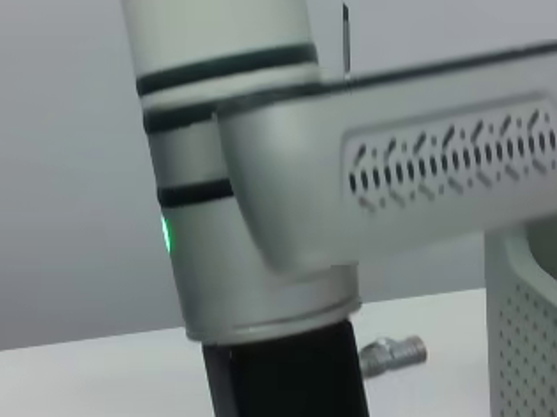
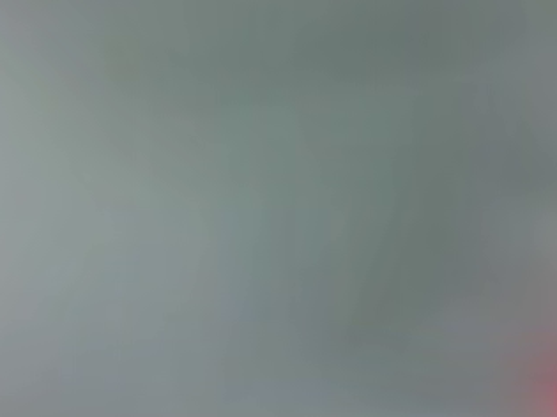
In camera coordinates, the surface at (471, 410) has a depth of 271 mm.
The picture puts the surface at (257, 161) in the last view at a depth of 284 mm.
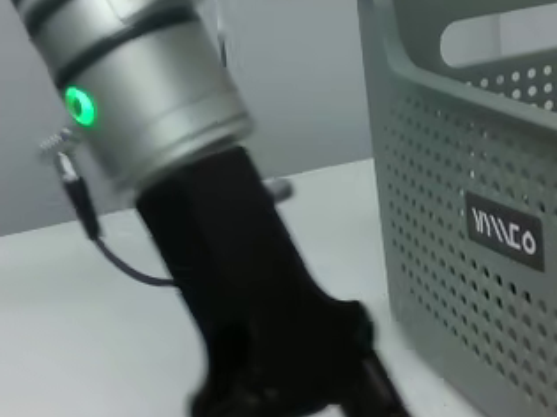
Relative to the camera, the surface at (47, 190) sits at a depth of 957 mm.
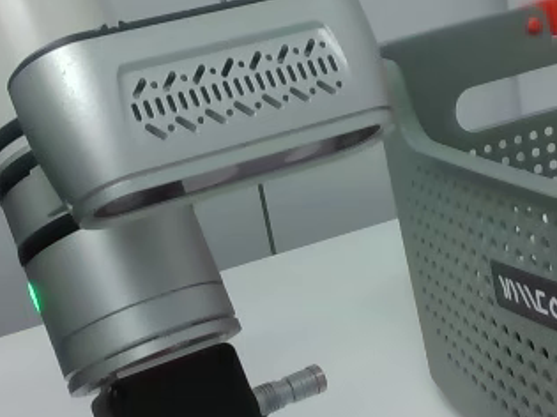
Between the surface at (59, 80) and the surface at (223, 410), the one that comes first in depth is the surface at (59, 80).
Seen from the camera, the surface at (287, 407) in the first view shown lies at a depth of 334 mm.
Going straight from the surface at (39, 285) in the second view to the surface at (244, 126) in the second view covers 68 mm.
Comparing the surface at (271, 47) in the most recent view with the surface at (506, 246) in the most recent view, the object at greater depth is the surface at (506, 246) in the most recent view.
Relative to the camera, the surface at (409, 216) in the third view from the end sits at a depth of 283 mm.
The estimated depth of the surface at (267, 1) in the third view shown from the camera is 948 mm.
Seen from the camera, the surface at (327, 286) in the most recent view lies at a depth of 809 mm.
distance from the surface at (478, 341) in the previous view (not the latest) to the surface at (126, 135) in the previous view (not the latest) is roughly 199 mm
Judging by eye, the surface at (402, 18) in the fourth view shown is 975 mm from the camera.
